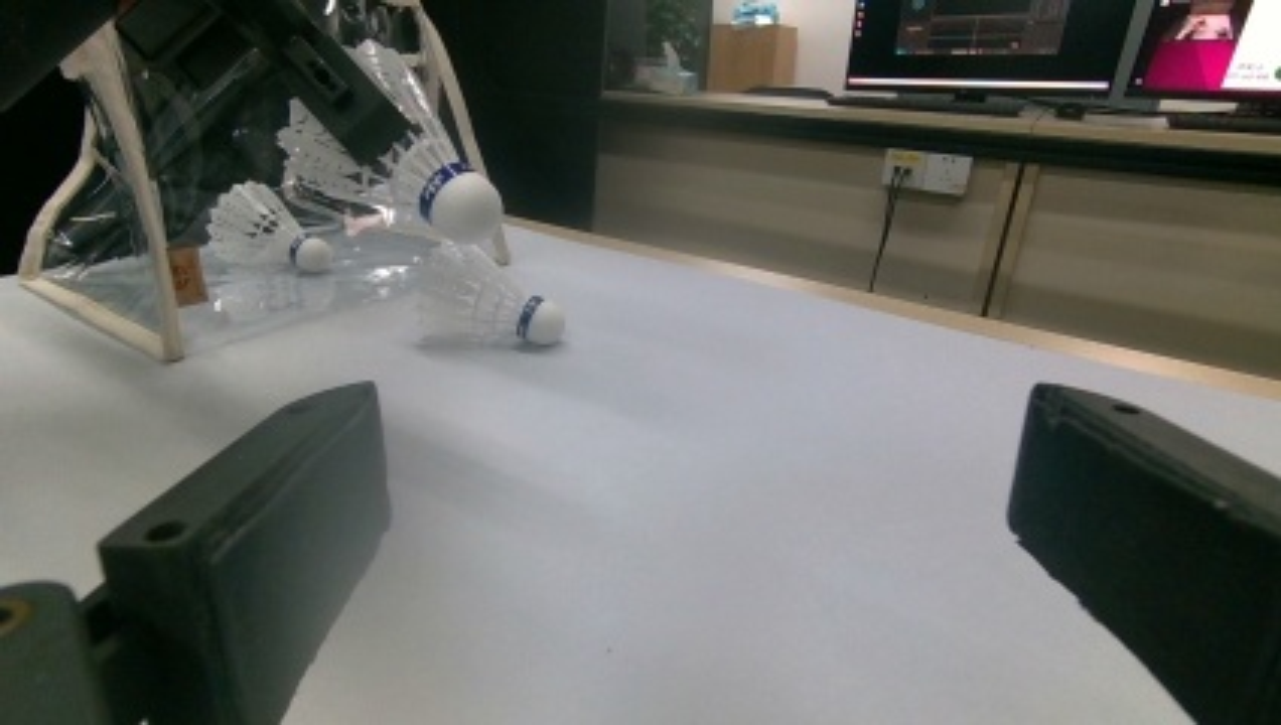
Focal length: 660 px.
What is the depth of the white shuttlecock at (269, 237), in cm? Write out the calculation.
True size ≈ 4.4 cm
Edge pixels: (267, 264), (273, 192)
Apparent size = √((273 - 267)² + (264 - 192)²) = 72 px
Distance from the camera = focal length × true size / apparent size = 660 × 4.4 / 72 = 40.3 cm
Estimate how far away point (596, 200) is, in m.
1.614
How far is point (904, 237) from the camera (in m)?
1.260
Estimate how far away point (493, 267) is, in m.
0.386
